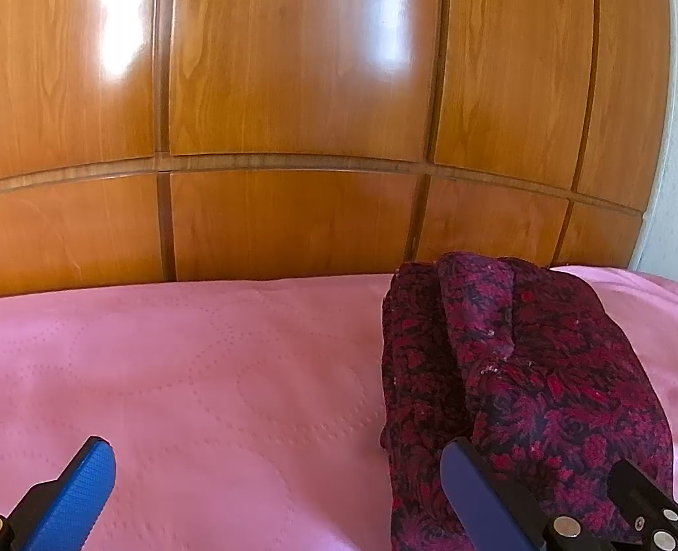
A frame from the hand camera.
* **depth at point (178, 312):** 402 millimetres
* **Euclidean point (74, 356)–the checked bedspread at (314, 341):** Not in view
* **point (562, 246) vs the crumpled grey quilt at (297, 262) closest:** No crumpled grey quilt visible
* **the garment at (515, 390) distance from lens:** 164 millimetres
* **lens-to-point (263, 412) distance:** 282 millimetres
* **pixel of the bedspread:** (82, 390)
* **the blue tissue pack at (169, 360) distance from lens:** No blue tissue pack in view
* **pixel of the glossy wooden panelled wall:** (279, 89)
